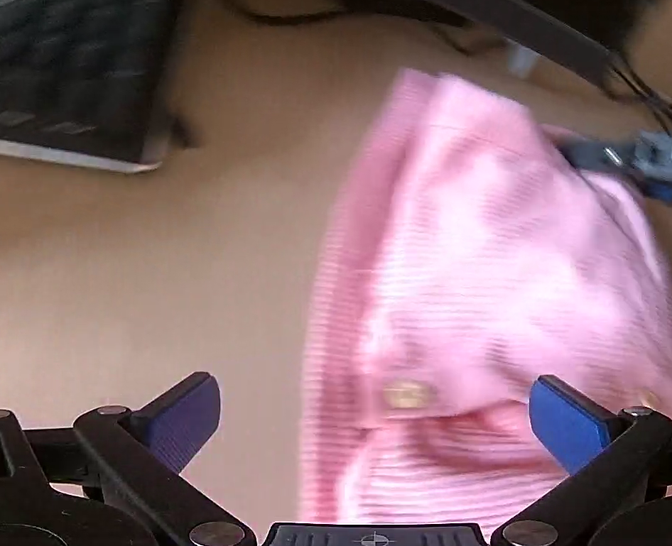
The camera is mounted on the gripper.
Prompt: Estimate how far from the lens the point at x=10, y=20 is. Roughly is fine.
Response: Roughly 17 centimeters

Prompt: From the camera's point of view, which is nearer: the point at x=370, y=45 or the point at x=534, y=518?
Response: The point at x=534, y=518

Prompt: Assess if the point at x=413, y=63 is at a larger distance from the camera than the point at x=131, y=160.
Response: Yes

Prompt: Checking: how far is the point at x=573, y=49 from my camera right now? Roughly is fine.
Response: Roughly 20 centimeters

Prompt: distance from camera to the point at x=62, y=455? Roughly is fine.
Response: Roughly 8 centimeters

Prompt: What is the Euclidean distance between the point at x=62, y=455 and the point at x=131, y=160? Roughly is fine.
Response: Roughly 13 centimeters

